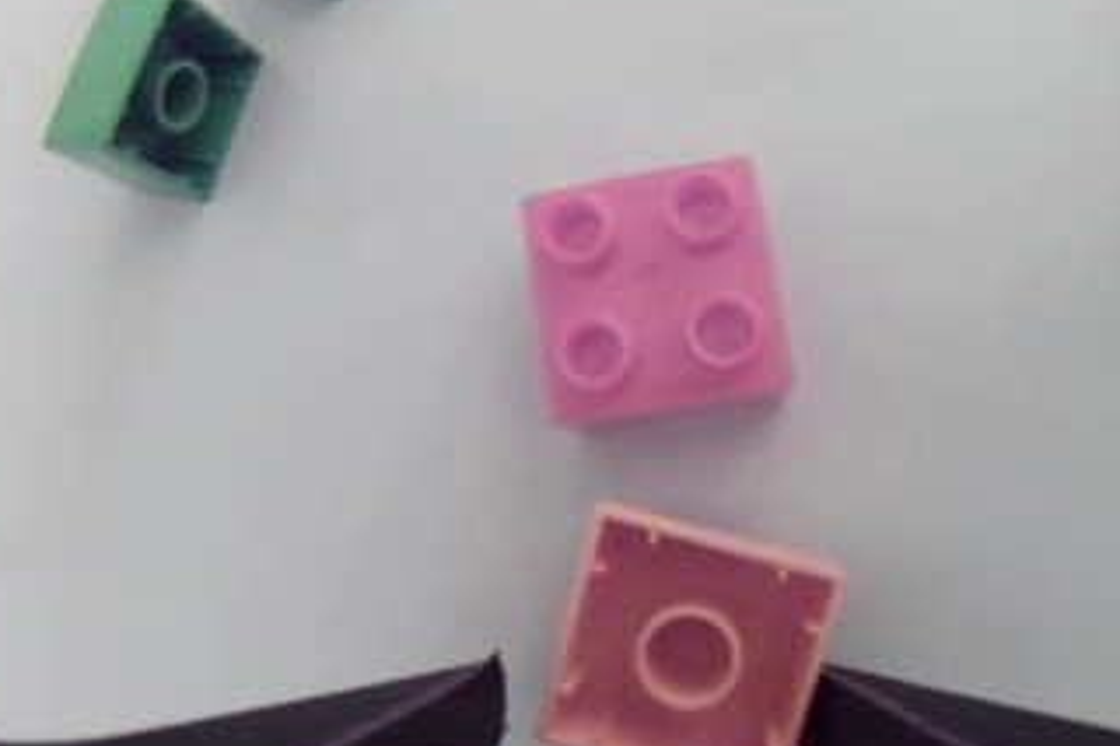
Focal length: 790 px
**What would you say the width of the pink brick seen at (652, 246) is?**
Maybe 30 millimeters.

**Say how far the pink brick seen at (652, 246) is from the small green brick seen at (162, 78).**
I get 92 millimeters.

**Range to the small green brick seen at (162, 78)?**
Looks like 105 millimeters.

